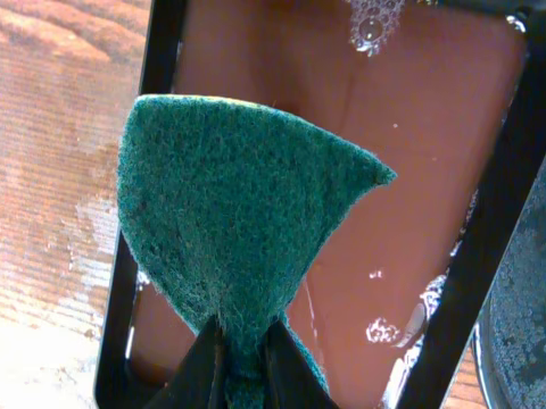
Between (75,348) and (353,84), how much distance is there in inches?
9.57

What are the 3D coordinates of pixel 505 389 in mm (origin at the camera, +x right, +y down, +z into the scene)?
(147, 117, 244)

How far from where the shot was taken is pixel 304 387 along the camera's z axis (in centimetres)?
6.0

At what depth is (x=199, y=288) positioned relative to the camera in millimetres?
94

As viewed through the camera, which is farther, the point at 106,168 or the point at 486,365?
the point at 486,365

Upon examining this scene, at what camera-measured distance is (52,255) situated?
0.741ft

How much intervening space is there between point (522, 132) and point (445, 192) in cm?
4.5

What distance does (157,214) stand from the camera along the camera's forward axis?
9.6cm

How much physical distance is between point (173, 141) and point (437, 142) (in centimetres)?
16.2

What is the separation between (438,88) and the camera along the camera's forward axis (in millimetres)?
200

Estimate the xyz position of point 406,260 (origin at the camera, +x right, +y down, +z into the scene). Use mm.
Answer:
(77, 33, 221)

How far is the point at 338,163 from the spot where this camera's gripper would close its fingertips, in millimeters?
51

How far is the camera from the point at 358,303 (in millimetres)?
227

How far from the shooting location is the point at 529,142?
0.609 ft

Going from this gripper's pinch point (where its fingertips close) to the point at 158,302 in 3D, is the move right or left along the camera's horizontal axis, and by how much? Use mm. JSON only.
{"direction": "left", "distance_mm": 63}

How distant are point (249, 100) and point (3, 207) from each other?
16.8 centimetres

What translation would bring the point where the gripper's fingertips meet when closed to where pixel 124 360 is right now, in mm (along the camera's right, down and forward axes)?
(-87, 67, 134)

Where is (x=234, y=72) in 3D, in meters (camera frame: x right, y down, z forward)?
(-0.021, -0.071, 0.197)

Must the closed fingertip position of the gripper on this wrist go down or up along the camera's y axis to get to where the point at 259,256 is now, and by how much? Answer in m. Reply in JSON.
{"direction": "up", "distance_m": 0.021}

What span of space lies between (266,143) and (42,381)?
26.4 cm

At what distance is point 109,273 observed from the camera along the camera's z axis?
229 mm

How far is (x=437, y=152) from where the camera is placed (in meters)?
0.21

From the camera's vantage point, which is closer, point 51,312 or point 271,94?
point 271,94

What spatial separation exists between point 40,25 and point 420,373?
0.30 m
